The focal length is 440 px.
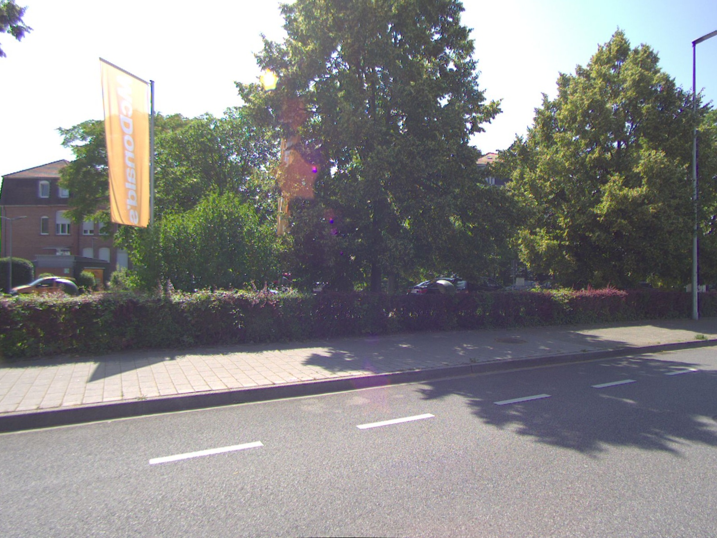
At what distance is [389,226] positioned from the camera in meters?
12.0

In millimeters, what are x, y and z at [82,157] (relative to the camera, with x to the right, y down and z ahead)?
(-22895, -8901, 36153)

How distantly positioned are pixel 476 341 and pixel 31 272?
111ft

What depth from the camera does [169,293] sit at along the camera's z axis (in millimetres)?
9549

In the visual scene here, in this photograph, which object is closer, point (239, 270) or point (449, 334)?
point (449, 334)

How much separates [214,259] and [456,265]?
8369mm

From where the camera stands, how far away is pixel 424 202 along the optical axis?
1033 cm

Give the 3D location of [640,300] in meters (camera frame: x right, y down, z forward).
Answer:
(9.91, 1.05, 15.74)

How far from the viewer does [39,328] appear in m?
7.01

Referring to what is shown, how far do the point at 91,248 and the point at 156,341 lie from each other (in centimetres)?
4149

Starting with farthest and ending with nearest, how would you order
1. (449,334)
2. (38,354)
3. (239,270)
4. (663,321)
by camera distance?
(663,321), (239,270), (449,334), (38,354)

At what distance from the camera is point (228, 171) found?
17441mm

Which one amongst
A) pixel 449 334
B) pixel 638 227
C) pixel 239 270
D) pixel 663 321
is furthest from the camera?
pixel 638 227

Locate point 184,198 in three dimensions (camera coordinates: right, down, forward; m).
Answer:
(-6.37, -2.48, 16.05)

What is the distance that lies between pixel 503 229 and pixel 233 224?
690 centimetres

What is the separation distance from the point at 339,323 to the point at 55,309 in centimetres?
531

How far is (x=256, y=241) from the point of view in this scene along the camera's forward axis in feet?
35.0

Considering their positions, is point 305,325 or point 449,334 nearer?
point 305,325

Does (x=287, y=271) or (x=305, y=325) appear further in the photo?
(x=287, y=271)

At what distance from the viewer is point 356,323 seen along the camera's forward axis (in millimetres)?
9950

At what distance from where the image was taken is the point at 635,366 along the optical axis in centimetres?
770

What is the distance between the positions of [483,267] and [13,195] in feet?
196

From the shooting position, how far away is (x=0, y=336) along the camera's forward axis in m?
6.78
